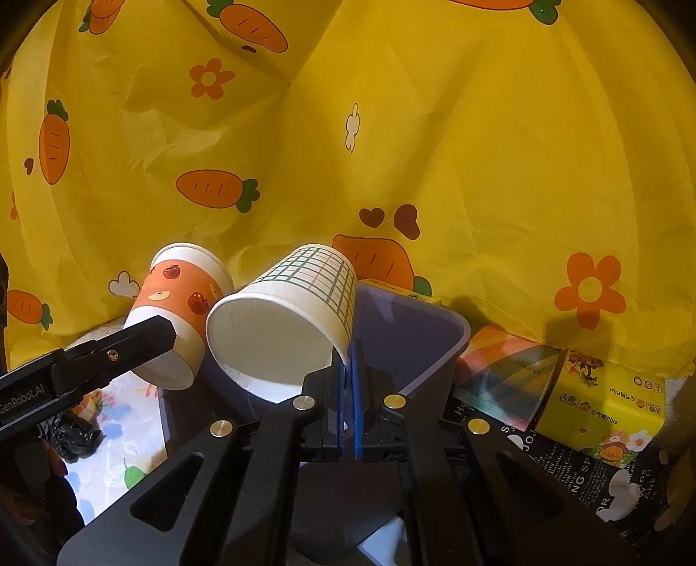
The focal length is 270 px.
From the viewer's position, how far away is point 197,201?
44.1 cm

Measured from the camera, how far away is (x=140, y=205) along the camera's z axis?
38.0 centimetres

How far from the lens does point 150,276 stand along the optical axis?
0.14 meters

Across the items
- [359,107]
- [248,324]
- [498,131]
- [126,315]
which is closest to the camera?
[248,324]

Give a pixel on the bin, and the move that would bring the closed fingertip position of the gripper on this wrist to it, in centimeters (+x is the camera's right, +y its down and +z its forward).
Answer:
[435, 348], offset (8.1, 2.2, 10.3)

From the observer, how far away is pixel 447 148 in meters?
0.25

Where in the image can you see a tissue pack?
(605,409)

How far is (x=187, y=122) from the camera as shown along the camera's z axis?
1.211 feet

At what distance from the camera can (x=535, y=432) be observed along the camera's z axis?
0.21m

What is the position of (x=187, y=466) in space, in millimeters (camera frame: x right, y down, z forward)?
(-41, 47, 49)

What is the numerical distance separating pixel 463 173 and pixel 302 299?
0.804 ft

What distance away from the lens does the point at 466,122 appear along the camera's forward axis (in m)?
0.22

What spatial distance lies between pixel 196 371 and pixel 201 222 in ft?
1.38

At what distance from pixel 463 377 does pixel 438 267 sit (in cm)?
14.9

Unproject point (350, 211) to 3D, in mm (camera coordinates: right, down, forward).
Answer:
(7, -106, 380)

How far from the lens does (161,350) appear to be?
10.7 centimetres

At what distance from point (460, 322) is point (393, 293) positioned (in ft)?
0.28

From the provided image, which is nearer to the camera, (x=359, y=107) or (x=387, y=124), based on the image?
(x=387, y=124)

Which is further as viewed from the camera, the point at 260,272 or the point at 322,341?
the point at 260,272
